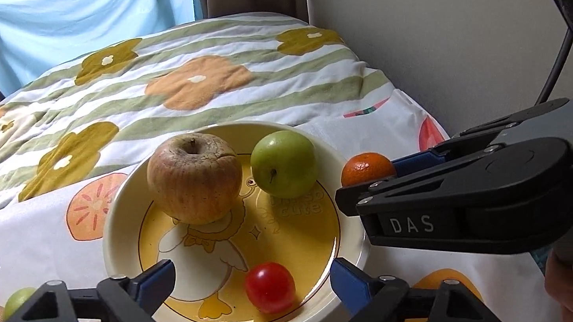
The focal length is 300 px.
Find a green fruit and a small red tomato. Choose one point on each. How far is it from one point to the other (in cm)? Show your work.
Green fruit: pixel (283, 164), depth ~ 21.7 cm
Small red tomato: pixel (269, 286), depth ~ 17.6 cm
Difference across the image ~ 8.0 cm
Depth difference = 21.7 - 17.6 = 4.1 cm
Total distance = sqrt(difference across the image**2 + depth difference**2) = sqrt(8.0**2 + 4.1**2) = 9.0 cm
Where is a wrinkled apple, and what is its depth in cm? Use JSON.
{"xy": [195, 184], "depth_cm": 19.2}
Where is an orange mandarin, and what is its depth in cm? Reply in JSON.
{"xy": [366, 170], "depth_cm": 17.3}
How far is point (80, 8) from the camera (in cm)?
103.4
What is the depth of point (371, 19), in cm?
83.5
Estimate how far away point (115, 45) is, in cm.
97.9
